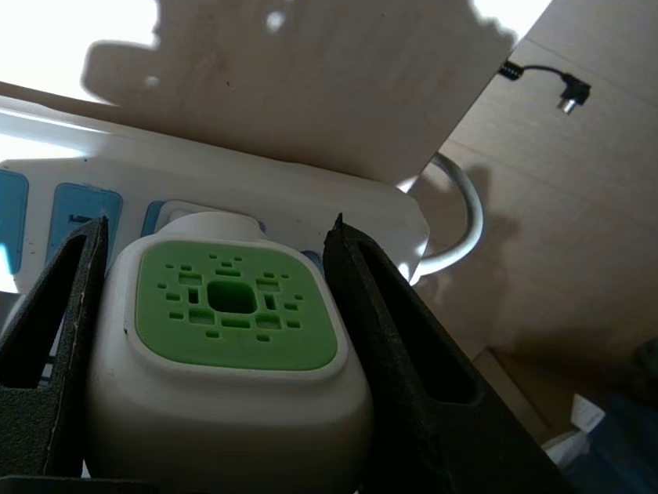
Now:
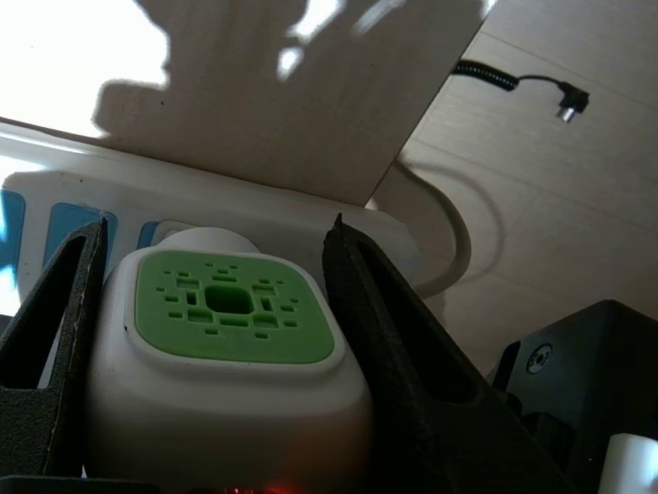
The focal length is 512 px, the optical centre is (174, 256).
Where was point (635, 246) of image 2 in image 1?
[623, 238]
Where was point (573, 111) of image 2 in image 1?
[573, 103]
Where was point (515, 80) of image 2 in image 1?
[519, 70]
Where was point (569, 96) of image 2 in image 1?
[571, 88]
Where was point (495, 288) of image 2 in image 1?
[486, 275]
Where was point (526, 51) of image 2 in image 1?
[532, 41]
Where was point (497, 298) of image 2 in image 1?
[487, 284]
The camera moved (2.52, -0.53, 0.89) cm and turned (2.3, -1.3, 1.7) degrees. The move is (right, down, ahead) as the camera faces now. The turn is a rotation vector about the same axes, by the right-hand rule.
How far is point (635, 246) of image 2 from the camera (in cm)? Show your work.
Same point in image 1: (623, 238)
Lens distortion: too large to triangulate
Depth ≈ 105.6 cm
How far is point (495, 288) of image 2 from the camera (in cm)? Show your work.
Same point in image 1: (486, 275)
Lens distortion: small
Without the rotation = (486, 275) rotated by (-2.3, 1.3, -1.7) degrees = (504, 286)
Shift in x = 504 - 495 = 9 px, too small to triangulate
Depth ≈ 110.0 cm
